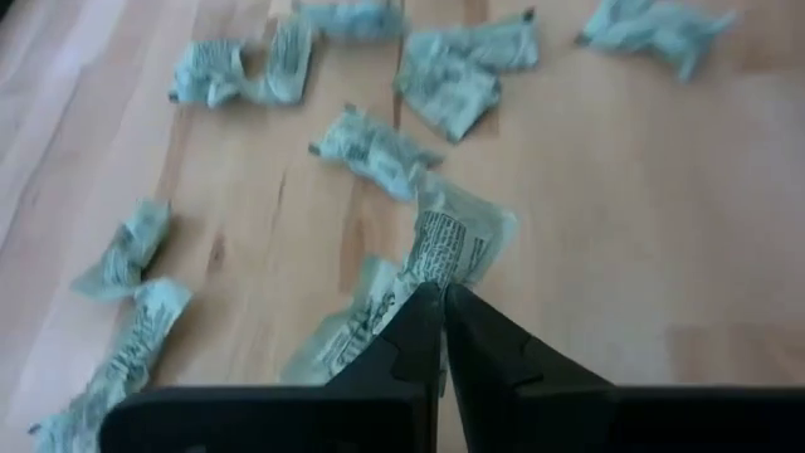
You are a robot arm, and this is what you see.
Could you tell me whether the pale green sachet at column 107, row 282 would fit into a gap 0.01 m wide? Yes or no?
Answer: no
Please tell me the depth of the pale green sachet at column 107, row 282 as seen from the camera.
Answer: approximately 17.8 cm
